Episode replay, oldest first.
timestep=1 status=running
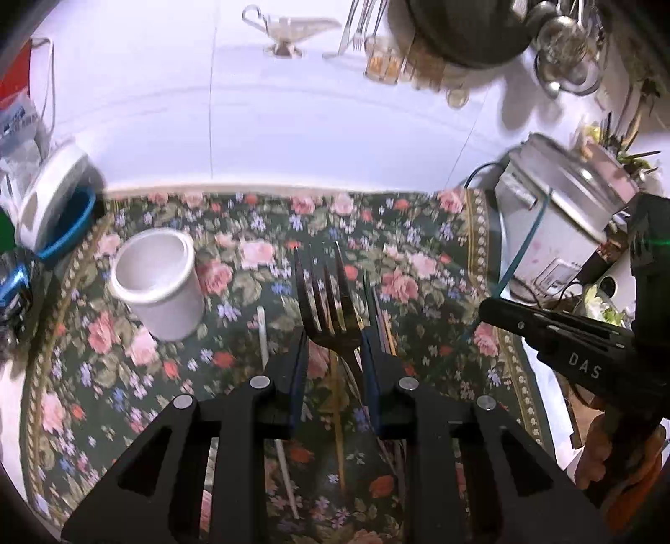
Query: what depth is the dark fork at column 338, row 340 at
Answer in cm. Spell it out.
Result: twelve centimetres
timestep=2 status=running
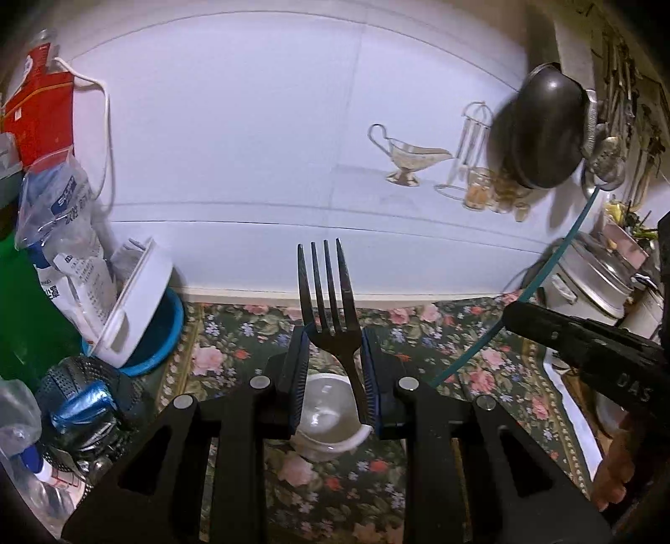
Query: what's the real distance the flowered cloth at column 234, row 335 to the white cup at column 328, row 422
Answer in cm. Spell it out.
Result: twenty-one centimetres
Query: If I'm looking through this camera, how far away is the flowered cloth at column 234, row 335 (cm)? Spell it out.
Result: thirty-nine centimetres
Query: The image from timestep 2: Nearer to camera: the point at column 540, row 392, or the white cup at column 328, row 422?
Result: the white cup at column 328, row 422
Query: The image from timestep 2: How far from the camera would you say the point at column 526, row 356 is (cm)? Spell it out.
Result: forty-four centimetres
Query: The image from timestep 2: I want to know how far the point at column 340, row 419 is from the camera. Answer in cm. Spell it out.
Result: twenty-seven centimetres
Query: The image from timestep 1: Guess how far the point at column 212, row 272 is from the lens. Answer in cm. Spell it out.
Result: thirty-one centimetres
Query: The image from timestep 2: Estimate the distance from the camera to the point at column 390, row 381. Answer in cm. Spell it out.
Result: eight centimetres
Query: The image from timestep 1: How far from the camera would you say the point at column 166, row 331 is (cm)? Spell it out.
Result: twenty-two centimetres
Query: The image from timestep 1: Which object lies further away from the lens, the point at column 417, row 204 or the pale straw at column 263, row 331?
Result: the point at column 417, row 204
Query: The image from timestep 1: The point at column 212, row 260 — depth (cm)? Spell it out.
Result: thirty-two centimetres
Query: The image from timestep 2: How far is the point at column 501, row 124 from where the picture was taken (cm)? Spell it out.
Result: twenty-nine centimetres
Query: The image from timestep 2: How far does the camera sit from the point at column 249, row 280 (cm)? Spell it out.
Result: forty-one centimetres
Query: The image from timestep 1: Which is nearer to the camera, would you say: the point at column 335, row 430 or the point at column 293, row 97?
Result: the point at column 335, row 430
